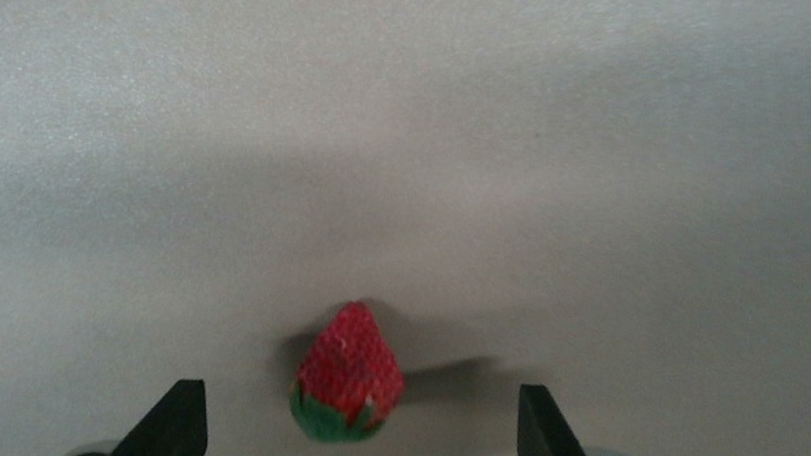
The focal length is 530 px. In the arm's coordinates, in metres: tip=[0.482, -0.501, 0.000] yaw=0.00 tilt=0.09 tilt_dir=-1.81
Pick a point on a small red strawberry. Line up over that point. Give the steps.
Small red strawberry: pixel (347, 388)
Spot straight below the gripper: (363, 417)
Gap right in the picture ≈ -0.003 m
Gap up in the picture ≈ 0.017 m
Picture right, in the arm's axes = (cos(yaw), sin(yaw)) = (cos(0.00), sin(0.00)) = (1.000, 0.000)
Picture up, in the arm's axes = (-sin(yaw), cos(yaw)) = (0.000, 1.000)
Move = gap right × picture right + gap up × picture up = -0.003 × (1.000, 0.000) + 0.017 × (0.000, 1.000) = (-0.003, 0.017) m
New position = tip + move = (0.482, -0.501) + (-0.003, 0.017) = (0.479, -0.484) m
Length of the move = √((-0.003)² + 0.017²) = 0.017 m
Lined up before moving (within 0.02 m)? 0.017 < 0.02, so yes
